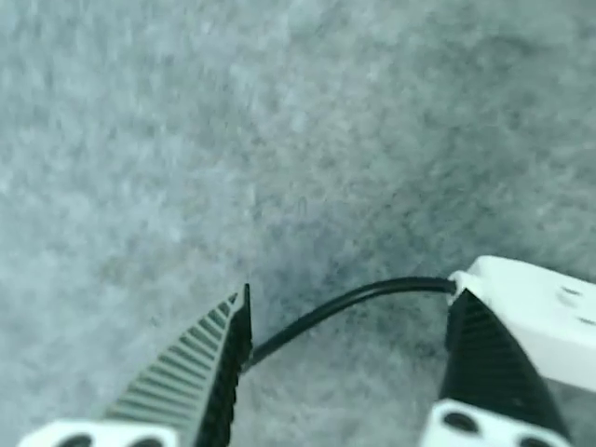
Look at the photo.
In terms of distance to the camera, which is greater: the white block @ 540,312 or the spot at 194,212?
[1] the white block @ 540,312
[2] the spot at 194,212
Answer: [2]
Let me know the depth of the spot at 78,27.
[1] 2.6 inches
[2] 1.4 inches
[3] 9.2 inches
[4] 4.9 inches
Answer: [4]
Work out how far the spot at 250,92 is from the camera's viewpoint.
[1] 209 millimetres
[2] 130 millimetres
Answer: [2]
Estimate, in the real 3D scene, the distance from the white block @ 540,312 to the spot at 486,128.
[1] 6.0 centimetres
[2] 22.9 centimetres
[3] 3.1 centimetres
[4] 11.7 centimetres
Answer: [1]
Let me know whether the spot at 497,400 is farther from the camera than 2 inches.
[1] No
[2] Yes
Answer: [2]
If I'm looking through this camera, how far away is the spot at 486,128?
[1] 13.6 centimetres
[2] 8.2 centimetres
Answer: [1]
